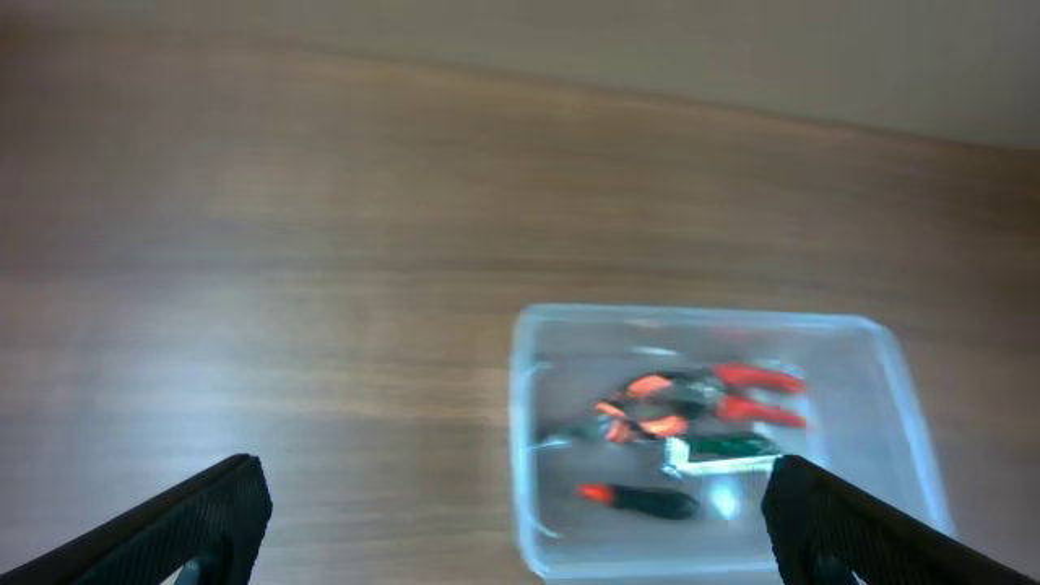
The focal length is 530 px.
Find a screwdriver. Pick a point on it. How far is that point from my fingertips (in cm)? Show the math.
Where the fingertips would meet: pixel (517, 480), depth ≈ 9.5 cm
Screwdriver: pixel (662, 502), depth ≈ 43.8 cm
Ahead = object depth - fingertip depth = 43.8 - 9.5 = 34.3 cm
Right of the fingertips ≈ 11.7 cm
Down from the fingertips ≈ 14.1 cm
Distance = √(ahead² + right² + down²) = √(34.3² + 11.7² + 14.1²) = 38.9 cm
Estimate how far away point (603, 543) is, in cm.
42.8
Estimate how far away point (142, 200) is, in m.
0.471
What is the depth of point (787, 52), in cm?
56.4
